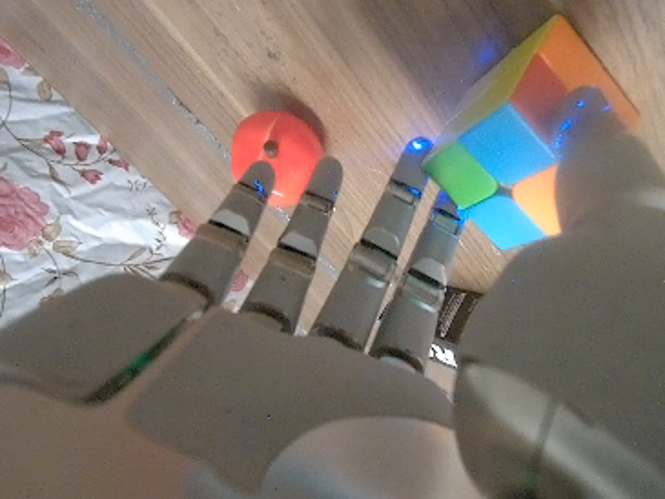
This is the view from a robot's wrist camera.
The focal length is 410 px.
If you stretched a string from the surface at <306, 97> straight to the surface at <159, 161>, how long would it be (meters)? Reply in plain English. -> About 0.313 m, straight-line.
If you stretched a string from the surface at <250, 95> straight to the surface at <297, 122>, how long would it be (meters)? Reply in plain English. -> About 0.054 m, straight-line.
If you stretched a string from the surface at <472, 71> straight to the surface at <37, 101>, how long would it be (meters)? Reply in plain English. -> About 0.566 m, straight-line.
